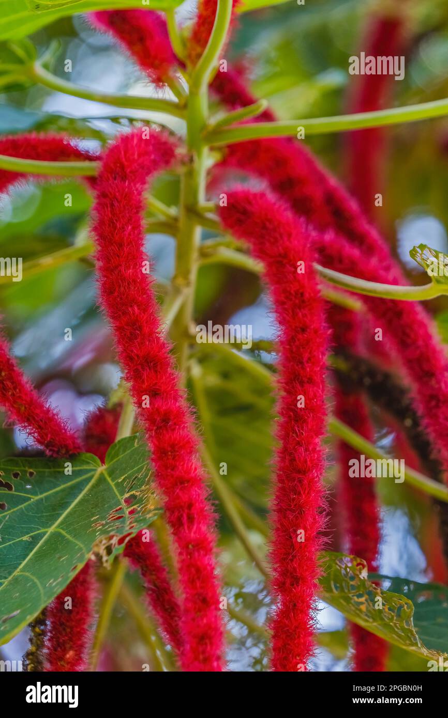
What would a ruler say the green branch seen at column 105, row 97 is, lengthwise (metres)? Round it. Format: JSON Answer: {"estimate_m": 0.08}
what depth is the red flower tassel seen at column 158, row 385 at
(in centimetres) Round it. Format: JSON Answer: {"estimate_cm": 48}
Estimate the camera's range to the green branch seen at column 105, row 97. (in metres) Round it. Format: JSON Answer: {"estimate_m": 0.63}
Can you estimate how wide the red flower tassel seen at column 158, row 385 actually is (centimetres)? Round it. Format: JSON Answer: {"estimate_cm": 2}
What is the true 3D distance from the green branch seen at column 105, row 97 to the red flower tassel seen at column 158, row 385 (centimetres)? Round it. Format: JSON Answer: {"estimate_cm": 21}
